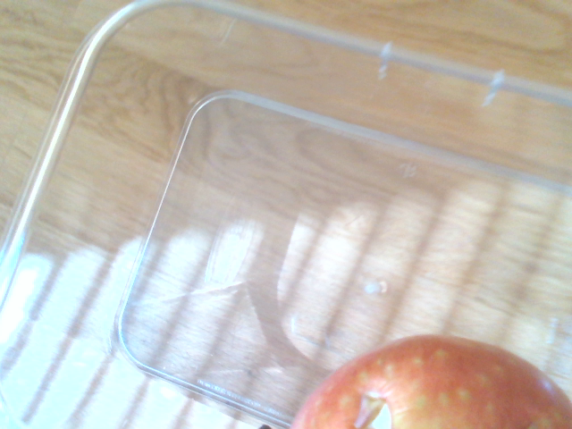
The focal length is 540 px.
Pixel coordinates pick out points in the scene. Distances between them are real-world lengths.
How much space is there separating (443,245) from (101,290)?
20.2 cm

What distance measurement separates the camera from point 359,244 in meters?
0.304

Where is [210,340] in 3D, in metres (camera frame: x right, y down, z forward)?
(-0.044, 0.076, 0.312)

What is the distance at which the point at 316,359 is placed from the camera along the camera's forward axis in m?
0.302

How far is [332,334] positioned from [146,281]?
0.115 metres

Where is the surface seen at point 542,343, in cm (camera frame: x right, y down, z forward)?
(13.2, 7.0, 28.4)

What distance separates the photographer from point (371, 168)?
0.309 m

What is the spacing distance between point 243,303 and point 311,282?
0.041m

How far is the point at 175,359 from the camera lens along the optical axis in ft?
1.029

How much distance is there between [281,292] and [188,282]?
56 mm

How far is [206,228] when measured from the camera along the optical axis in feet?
1.053

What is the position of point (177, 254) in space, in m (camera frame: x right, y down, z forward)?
(-0.065, 0.027, 0.322)

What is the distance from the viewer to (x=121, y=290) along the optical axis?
0.326m

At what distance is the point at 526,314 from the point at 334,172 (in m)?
0.127

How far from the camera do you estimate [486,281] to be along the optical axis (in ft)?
0.956

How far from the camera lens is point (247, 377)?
0.306 metres

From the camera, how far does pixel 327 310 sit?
30.3cm

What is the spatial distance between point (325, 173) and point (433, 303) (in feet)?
0.305
